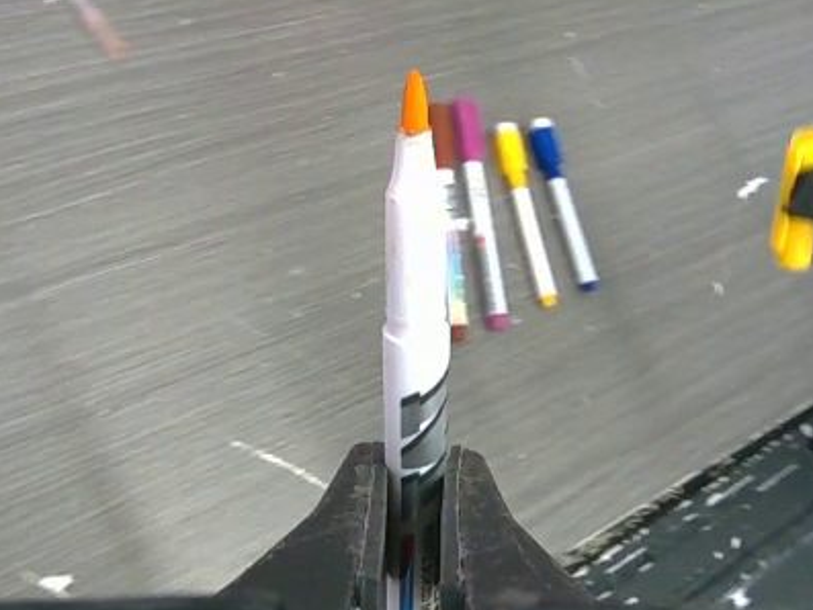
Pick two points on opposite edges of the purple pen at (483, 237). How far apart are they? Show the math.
Real size ≈ 14.2 cm
Edges: (464, 98), (497, 331)
Size in pixels = sqrt((497 - 464)^2 + (331 - 98)^2) = 235 px
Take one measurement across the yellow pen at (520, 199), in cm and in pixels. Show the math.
Real size ≈ 11.3 cm
Edges: (504, 121), (544, 305)
Size in pixels = sqrt((544 - 504)^2 + (305 - 121)^2) = 188 px
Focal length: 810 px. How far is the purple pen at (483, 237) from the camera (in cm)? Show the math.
Distance from the camera = focal length * real size / size in pixels = 810 * 14.2 / 235 = 48.9 cm
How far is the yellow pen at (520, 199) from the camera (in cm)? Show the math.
Distance from the camera = focal length * real size / size in pixels = 810 * 11.3 / 188 = 48.7 cm
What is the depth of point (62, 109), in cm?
38.6
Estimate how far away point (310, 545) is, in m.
0.10
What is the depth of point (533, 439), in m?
0.45
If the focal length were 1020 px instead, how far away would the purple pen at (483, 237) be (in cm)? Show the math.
Distance from the camera = focal length * real size / size in pixels = 1020 * 14.2 / 235 = 61.6 cm
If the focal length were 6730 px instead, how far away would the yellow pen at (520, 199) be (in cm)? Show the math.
Distance from the camera = focal length * real size / size in pixels = 6730 * 11.3 / 188 = 404.5 cm
